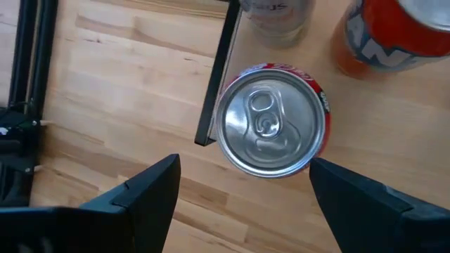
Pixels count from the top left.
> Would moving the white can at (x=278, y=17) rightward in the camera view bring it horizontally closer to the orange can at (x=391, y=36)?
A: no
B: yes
B
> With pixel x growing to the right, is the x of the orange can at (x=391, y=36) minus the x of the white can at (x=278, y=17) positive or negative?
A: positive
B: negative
A
